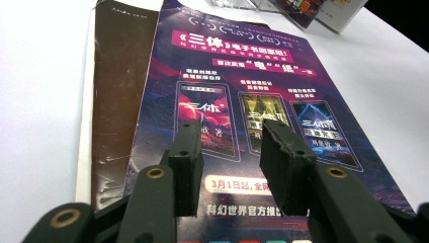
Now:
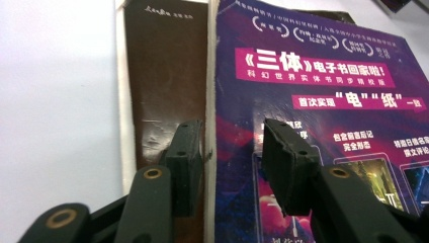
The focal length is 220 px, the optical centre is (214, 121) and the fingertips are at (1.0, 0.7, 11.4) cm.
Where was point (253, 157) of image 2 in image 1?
[177, 83]
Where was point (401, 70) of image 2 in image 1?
[300, 54]
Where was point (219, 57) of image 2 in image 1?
[159, 31]
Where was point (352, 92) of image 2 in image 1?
[260, 61]
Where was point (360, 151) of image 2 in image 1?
[260, 90]
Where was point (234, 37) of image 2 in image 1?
[173, 25]
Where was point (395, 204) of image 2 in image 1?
[282, 119]
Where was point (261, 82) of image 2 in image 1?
[190, 49]
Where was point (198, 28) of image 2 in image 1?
[150, 24]
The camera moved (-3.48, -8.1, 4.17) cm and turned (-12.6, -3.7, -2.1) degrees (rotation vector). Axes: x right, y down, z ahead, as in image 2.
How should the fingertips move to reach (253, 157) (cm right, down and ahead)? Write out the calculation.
In image 1: (177, 83)
Lens distortion: small
Without the rotation = (177, 83) rotated by (12.6, 3.7, 2.1) degrees = (192, 30)
Disparity in y = 30 - 157 = -127 px
Pixels from centre = 30 - 121 = -91 px
Depth = (focal length * move down - pixels from centre * move ahead) / disparity = (220 * (-8.1) - (-91) * 4.17) / (-127) = (-1782 - (-379.47)) / (-127) = -1402.53 / (-127) = 11.0 cm
Right of the camera = (x - centre x) * depth / focal length = (253 - 214) * 11.0 / 220 = 1.9 cm
Down from the camera = (y - centre y) * depth / focal length = (157 - 121) * 11.0 / 220 = 1.8 cm
Offset = (right, down, depth) - fingertips = (1.9, 1.8, 11.0) - (1.0, 0.7, 11.4) = (0.9, 1.1, -0.4) cm
Would the fingertips close on that exact spot? yes
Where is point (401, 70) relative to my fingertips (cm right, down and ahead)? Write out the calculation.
In image 1: (300, 54)
Lens distortion: small
Without the rotation = (300, 54) rotated by (12.6, 3.7, 2.1) degrees = (330, -3)
Disparity in y = -3 - 70 = -73 px
Pixels from centre = -3 - 121 = -124 px
Depth = (focal length * move down - pixels from centre * move ahead) / disparity = (220 * (-8.1) - (-124) * 4.17) / (-73) = (-1782 - (-517.08)) / (-73) = -1264.92 / (-73) = 17.3 cm
Right of the camera ≈ 14.9 cm
Down from the camera ≈ -4.1 cm
Offset = (right, down, depth) - fingertips = (14.9, -4.1, 17.3) - (1.0, 0.7, 11.4) = (13.9, -4.8, 5.9) cm
Would the fingertips close on that exact spot? no
